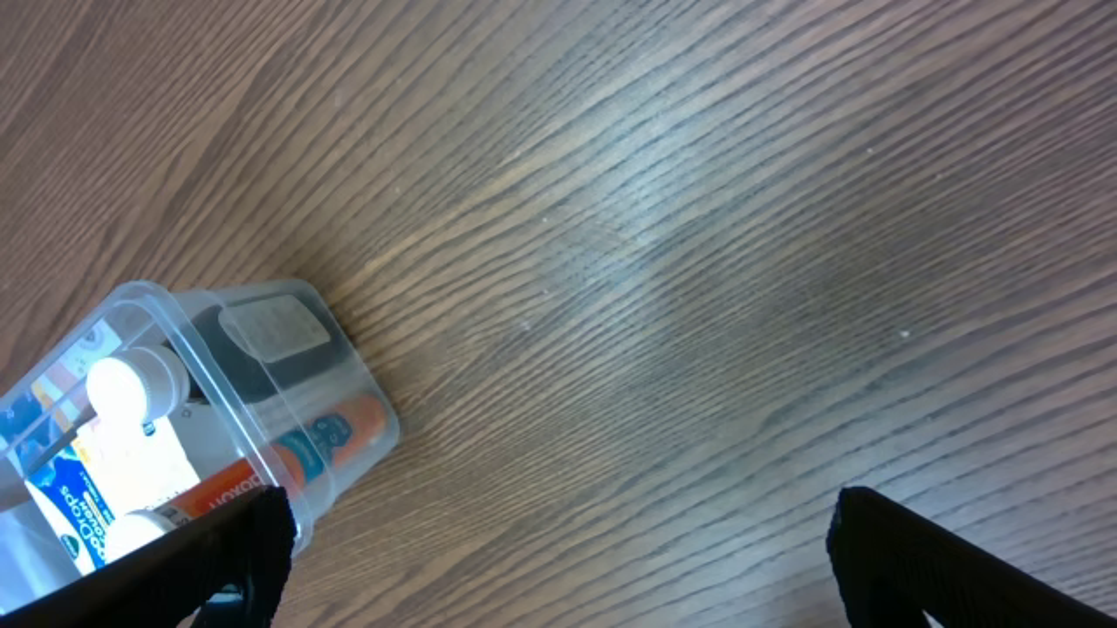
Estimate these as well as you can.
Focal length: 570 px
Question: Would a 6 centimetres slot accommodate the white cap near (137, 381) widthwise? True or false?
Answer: true

